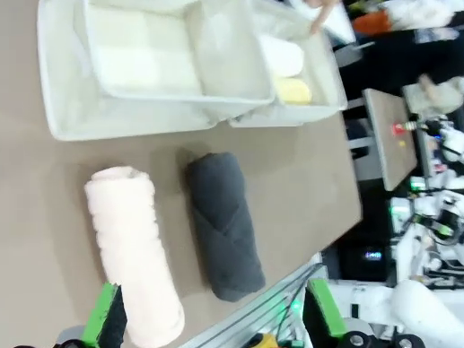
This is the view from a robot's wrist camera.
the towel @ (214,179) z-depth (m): 0.440
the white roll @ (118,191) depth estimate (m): 0.335
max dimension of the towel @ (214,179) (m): 0.211
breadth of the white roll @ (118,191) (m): 0.071
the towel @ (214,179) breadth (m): 0.078
